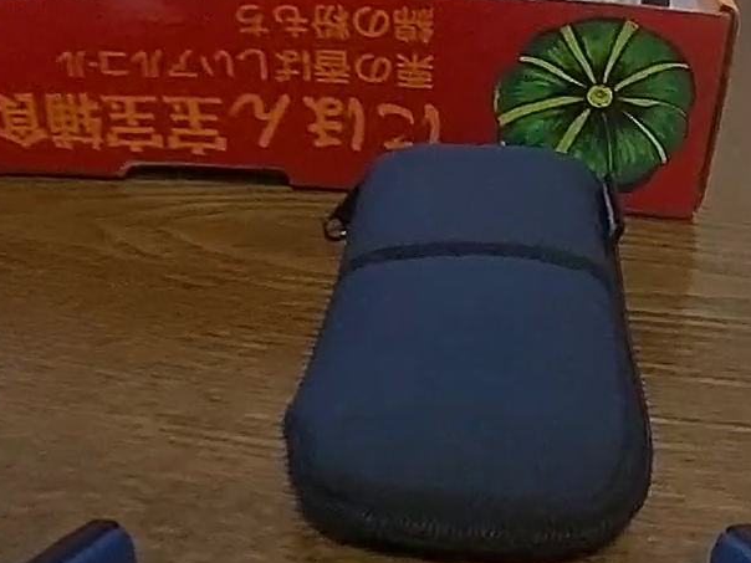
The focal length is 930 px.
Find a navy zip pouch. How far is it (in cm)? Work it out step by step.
Pixel: (471, 362)
Edge pixels: (311, 355), (634, 355)
Span in the image = 634 - 311 = 323 px
Actual span ~ 6.9 cm
Depth = focal length * actual span / span in the image = 930 * 6.9 / 323 = 19.9 cm
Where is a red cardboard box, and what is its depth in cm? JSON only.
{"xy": [177, 113], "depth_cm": 28.5}
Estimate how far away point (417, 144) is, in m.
0.283
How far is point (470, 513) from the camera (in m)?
0.167
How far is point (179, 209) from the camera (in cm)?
29.2
